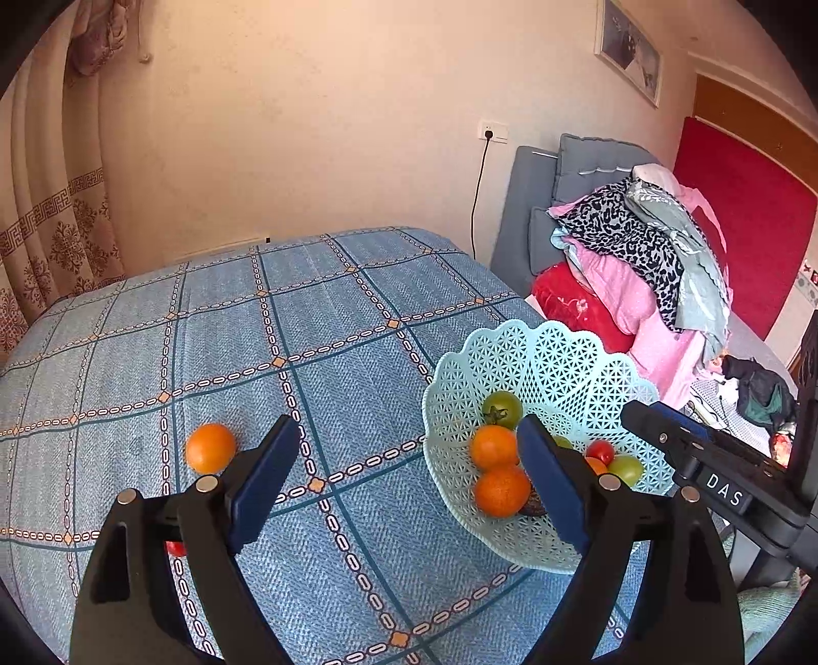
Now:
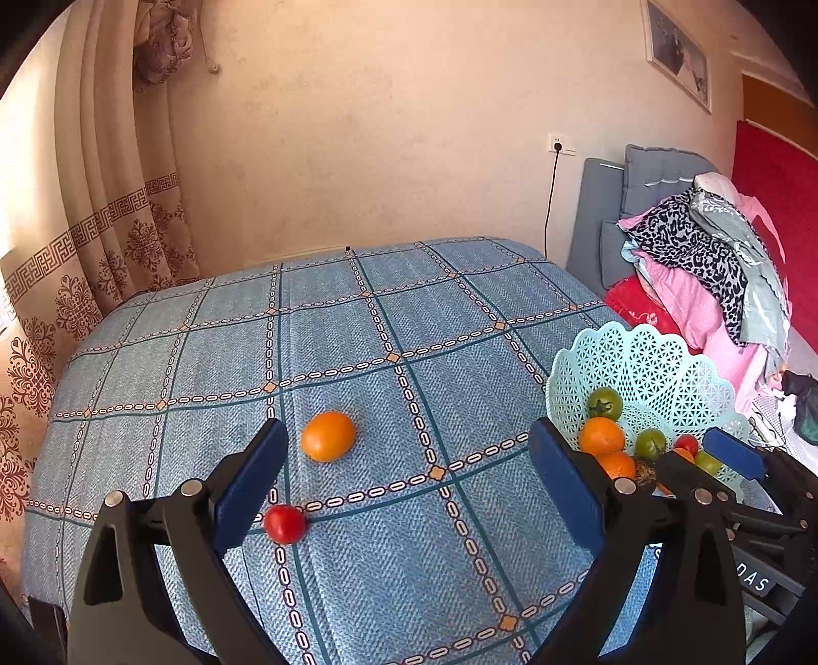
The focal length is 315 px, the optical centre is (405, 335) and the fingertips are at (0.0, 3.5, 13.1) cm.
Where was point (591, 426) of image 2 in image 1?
[483, 435]
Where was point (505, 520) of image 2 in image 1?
[388, 535]
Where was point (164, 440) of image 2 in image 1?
[77, 455]
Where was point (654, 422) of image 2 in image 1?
[563, 425]
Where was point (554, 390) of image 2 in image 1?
[438, 397]
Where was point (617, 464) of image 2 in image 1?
[509, 479]
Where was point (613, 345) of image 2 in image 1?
[514, 344]
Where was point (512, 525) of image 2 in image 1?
[396, 540]
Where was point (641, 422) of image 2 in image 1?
[548, 426]
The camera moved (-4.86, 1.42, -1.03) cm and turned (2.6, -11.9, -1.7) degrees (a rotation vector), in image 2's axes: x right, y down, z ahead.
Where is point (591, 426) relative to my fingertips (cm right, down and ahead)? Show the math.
Same point in image 1: (483, 435)
Lens distortion: too large to triangulate
Estimated depth ≈ 20.7 cm
Right of the camera ≈ 14.5 cm
Down from the camera ≈ 7.1 cm
Offset = (right, down, depth) - fingertips = (14.5, 7.1, 20.7) - (0.0, 3.5, 13.1) = (14.5, 3.6, 7.6) cm
Is that point where the fingertips would close? no
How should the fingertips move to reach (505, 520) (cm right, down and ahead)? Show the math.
Same point in image 1: (388, 535)
Lens distortion: too large to triangulate
Estimated depth ≈ 18.6 cm
Right of the camera ≈ 7.1 cm
Down from the camera ≈ 13.0 cm
Offset = (right, down, depth) - fingertips = (7.1, 13.0, 18.6) - (0.0, 3.5, 13.1) = (7.1, 9.5, 5.5) cm
Is that point where the fingertips would close? no
